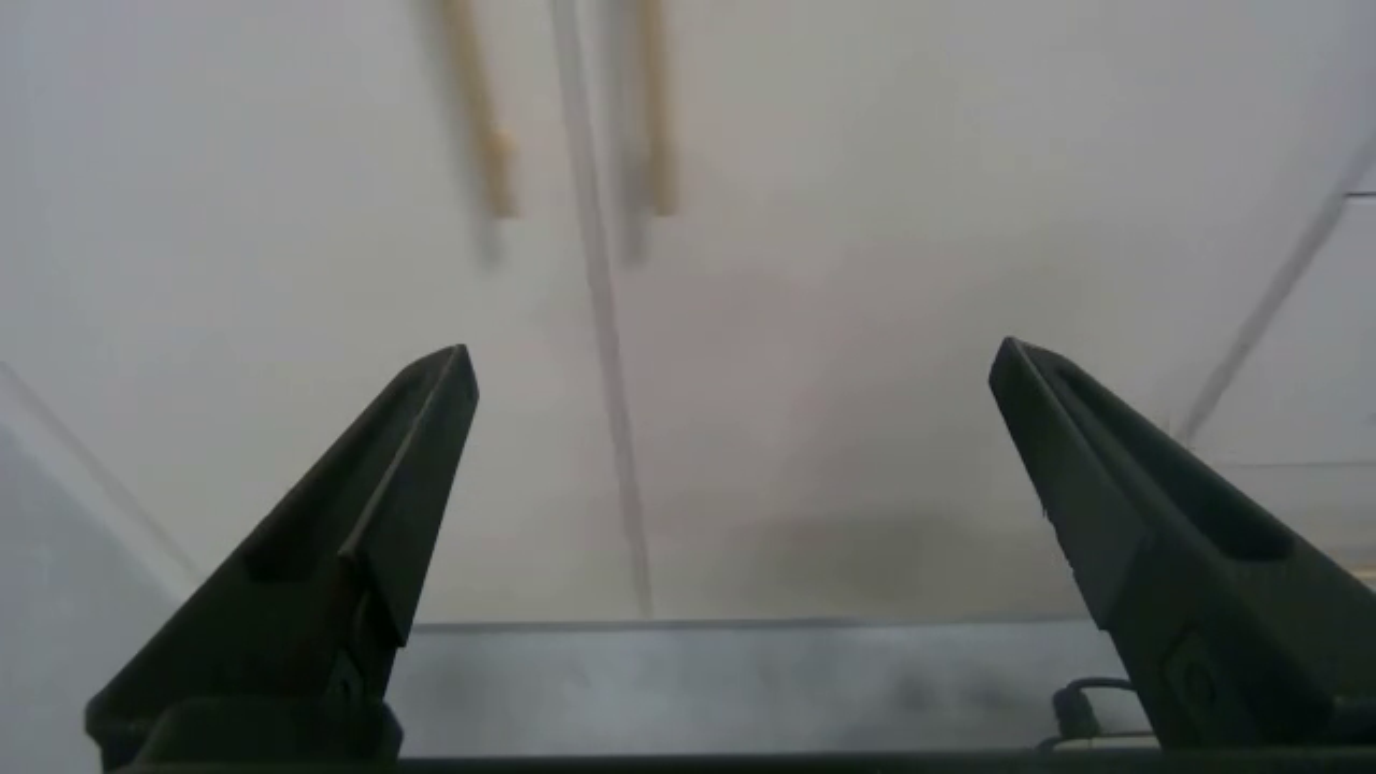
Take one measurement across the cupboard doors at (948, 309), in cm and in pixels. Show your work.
Real size ~ 39.6 cm
Opposite edges: (618, 309), (1252, 309)
Size in the image = 1252 - 618 = 634 px
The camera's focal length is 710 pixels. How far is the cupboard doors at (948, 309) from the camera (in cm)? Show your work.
Distance from the camera = focal length * real size / size in the image = 710 * 39.6 / 634 = 44.3 cm
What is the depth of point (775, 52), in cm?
32.4
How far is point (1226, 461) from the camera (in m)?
0.543
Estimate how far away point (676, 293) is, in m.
0.422
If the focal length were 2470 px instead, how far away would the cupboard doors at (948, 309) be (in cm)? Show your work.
Distance from the camera = focal length * real size / size in the image = 2470 * 39.6 / 634 = 154.3 cm
